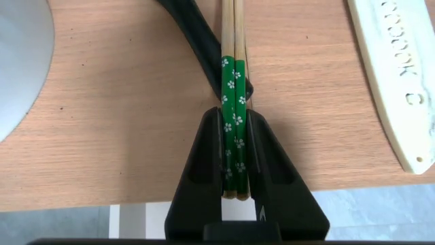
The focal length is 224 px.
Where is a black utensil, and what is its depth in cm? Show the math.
Location: (193, 41)
Edges: (191, 47), (213, 33)
Size in the image = √((213 − 191)² + (47 − 33)²) = 26 px
Real size ≈ 1.8 cm
Depth = focal length × real size / size in the image = 224 × 1.8 / 26 = 15.5 cm
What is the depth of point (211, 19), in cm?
16.8
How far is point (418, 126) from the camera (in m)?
0.13
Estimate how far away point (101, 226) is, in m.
0.84
